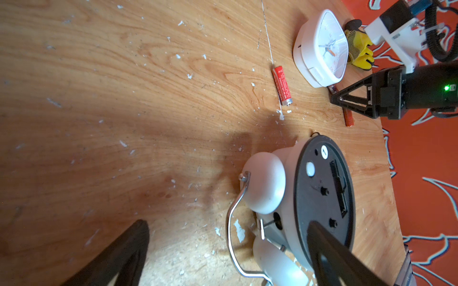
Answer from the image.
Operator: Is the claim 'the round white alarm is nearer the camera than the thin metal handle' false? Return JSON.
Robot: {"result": "yes"}
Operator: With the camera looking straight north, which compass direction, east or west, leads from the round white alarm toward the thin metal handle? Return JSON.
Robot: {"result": "west"}
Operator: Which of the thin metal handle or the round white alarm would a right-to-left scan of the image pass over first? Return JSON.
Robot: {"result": "the round white alarm"}
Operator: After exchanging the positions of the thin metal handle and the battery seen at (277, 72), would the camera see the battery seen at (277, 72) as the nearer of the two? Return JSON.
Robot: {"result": "yes"}
